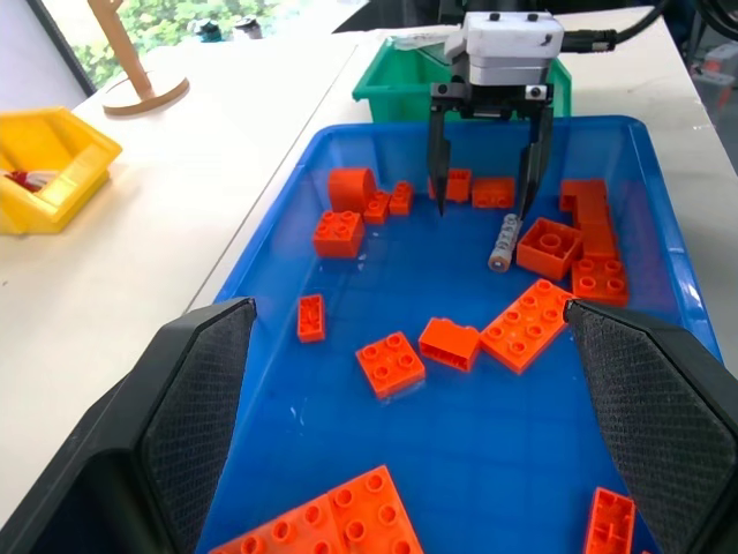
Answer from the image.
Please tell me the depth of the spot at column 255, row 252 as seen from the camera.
26.2 centimetres
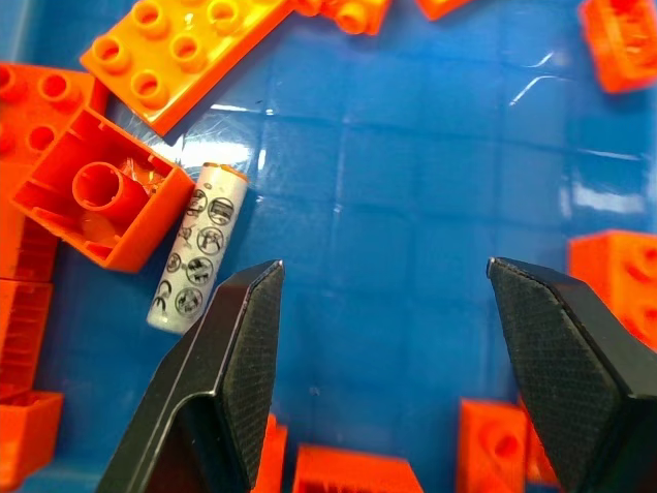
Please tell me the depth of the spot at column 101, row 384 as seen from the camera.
11.5 centimetres
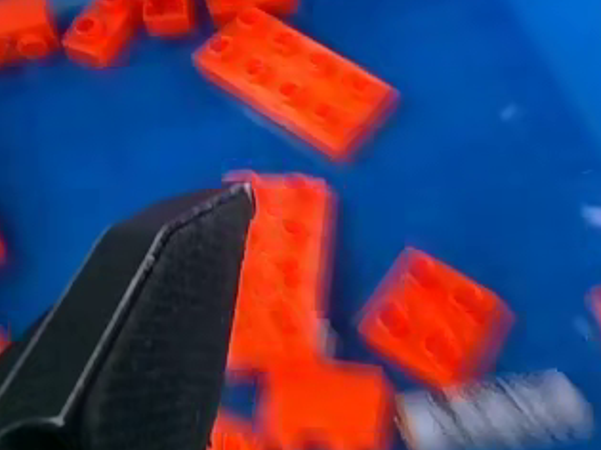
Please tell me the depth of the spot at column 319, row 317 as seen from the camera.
21.0 centimetres
